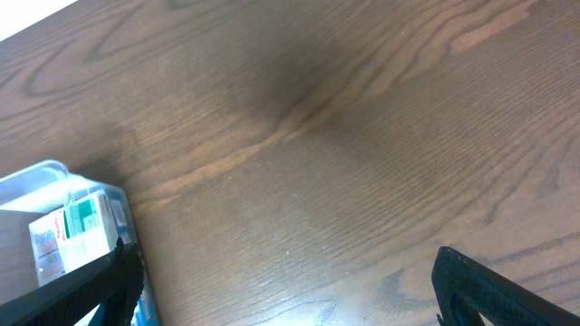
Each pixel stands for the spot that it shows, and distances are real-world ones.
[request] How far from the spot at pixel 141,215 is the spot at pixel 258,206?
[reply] Approx. 5.7 inches
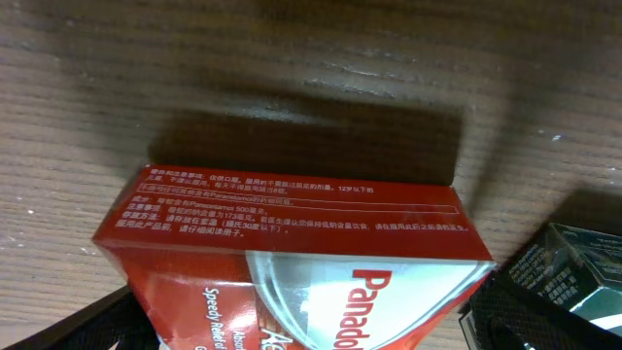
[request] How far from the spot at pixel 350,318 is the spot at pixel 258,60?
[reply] Approx. 2.5 inches
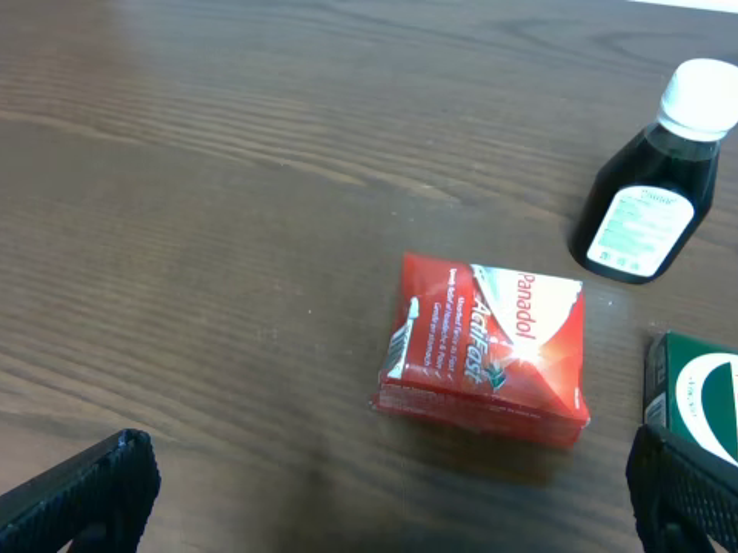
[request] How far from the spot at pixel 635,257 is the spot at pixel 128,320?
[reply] Approx. 10.3 inches
